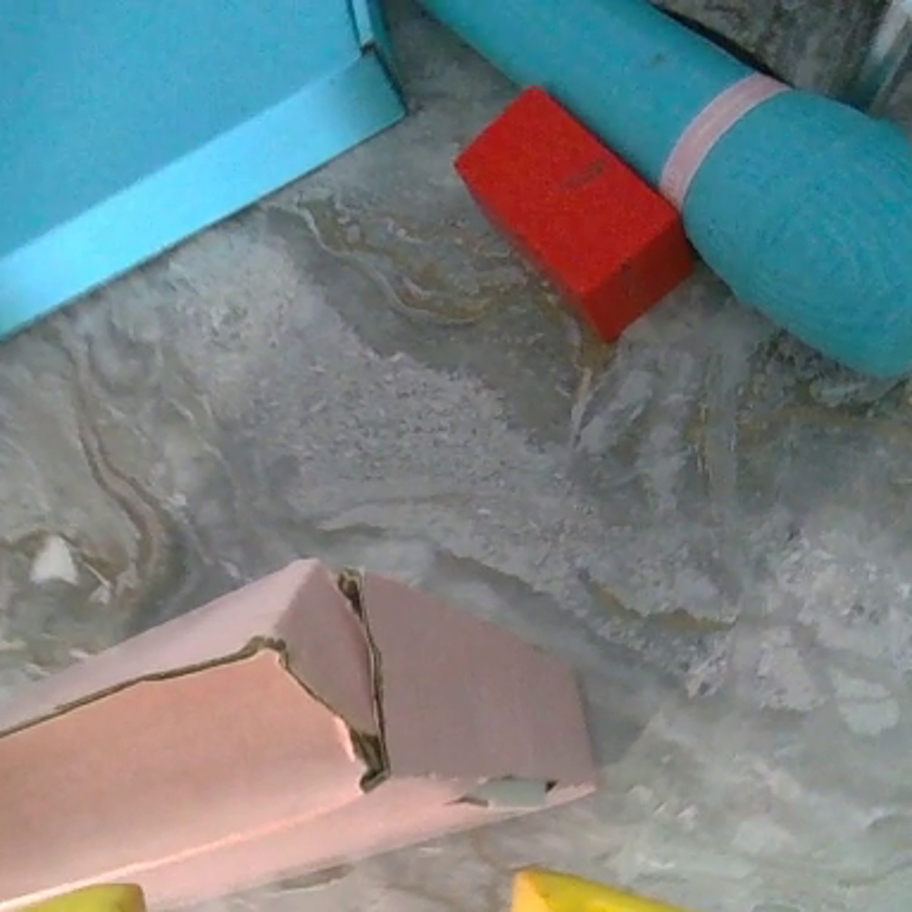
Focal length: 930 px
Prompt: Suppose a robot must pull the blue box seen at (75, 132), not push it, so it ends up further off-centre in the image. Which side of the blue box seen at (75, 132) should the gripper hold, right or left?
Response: left

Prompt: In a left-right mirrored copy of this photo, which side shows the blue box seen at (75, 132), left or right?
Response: right

